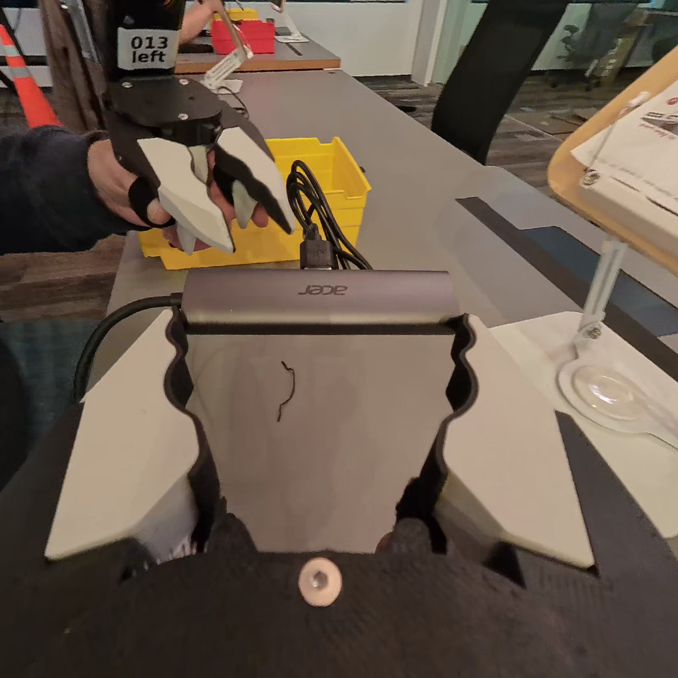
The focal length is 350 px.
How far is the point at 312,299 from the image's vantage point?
138 mm

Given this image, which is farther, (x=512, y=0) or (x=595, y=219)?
(x=512, y=0)

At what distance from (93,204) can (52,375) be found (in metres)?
0.188

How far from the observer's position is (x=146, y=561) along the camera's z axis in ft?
0.196

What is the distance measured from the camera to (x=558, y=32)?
4.610 m

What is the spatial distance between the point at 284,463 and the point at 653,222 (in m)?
0.315

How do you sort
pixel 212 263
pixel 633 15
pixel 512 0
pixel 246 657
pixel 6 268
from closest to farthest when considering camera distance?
pixel 246 657 → pixel 212 263 → pixel 512 0 → pixel 6 268 → pixel 633 15

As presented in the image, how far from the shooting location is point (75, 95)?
177.8cm

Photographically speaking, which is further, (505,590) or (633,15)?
(633,15)

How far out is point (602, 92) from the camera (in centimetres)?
444.5

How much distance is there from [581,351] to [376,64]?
217.52 inches

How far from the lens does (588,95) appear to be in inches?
170.81

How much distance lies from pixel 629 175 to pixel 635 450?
22.6 cm

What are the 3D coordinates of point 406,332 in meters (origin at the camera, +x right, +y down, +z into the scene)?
(0.026, -0.003, 0.145)

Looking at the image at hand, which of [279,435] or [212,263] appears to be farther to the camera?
[212,263]

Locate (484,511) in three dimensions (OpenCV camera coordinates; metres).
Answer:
(0.025, 0.031, 0.064)

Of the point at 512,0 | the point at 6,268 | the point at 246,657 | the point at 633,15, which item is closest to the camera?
the point at 246,657

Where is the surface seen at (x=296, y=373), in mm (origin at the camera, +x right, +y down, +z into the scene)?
(-47, 36, 360)

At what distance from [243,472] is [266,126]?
98.6 cm

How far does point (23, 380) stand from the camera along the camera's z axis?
330mm

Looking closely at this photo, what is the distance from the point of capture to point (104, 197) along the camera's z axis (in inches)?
11.34

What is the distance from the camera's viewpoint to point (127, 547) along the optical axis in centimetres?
5.6

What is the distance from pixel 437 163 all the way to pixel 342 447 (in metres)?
0.740
